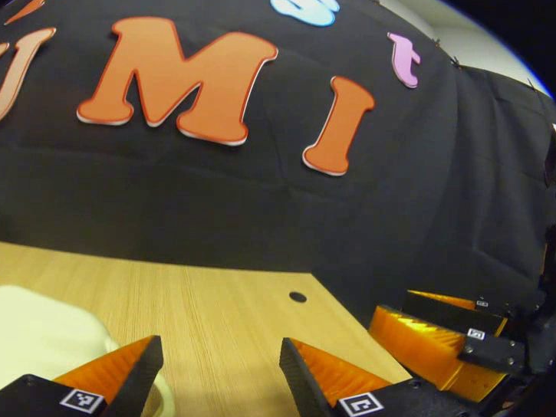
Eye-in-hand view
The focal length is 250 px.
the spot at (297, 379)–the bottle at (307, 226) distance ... Not in view
